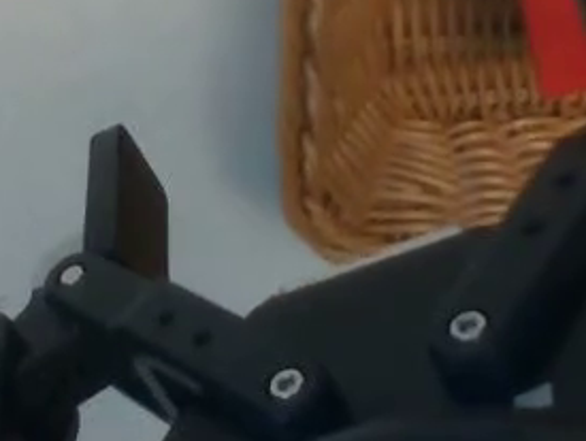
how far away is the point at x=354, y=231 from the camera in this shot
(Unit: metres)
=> 0.40 m, roughly.
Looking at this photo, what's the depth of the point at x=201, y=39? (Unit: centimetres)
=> 43 cm, roughly.
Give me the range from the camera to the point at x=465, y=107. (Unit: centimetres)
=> The depth is 43 cm.
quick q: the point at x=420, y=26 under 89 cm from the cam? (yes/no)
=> yes
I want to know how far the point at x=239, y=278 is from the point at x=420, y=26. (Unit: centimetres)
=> Approximately 13 cm.
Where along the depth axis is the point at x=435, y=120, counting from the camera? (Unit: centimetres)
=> Maybe 43 cm.
